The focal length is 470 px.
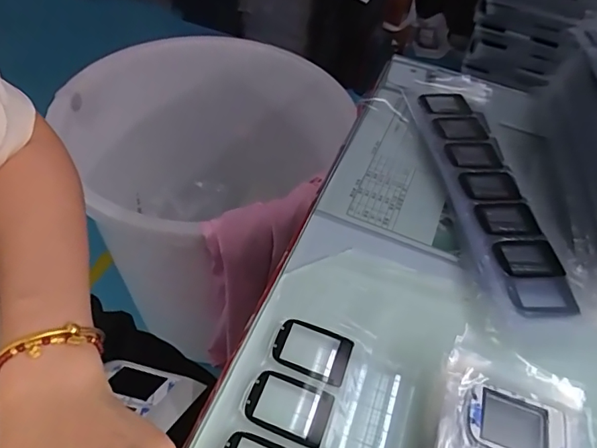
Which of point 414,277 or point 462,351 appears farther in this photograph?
point 414,277

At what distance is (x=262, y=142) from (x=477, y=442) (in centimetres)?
86.5

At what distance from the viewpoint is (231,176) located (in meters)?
1.110

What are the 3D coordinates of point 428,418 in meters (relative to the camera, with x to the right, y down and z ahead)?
(0.076, 0.113, 0.272)

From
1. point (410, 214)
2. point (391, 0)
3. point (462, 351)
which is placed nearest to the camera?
point (462, 351)

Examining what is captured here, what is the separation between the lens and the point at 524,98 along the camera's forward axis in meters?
0.575

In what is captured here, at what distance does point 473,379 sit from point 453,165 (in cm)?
23.3

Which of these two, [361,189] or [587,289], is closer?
[587,289]

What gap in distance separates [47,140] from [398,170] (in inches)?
11.99

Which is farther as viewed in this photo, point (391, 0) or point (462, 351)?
point (391, 0)

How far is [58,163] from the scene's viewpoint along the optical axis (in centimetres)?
36.0

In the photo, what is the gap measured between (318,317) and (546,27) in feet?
7.667

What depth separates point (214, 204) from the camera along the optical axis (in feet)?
3.760

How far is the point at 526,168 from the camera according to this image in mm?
477

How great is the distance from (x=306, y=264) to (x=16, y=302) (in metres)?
0.198

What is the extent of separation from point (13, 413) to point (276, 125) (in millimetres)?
832

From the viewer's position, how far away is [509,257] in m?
0.379

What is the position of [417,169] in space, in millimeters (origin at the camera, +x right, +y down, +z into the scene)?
(116, -53, 455)

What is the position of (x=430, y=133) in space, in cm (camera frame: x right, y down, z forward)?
(13.5, -9.3, 47.6)

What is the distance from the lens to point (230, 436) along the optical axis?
0.278m

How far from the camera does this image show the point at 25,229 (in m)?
0.311

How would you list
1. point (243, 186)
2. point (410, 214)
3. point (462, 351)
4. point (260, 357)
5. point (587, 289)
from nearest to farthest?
point (462, 351), point (260, 357), point (587, 289), point (410, 214), point (243, 186)

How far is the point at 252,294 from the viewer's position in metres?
0.638
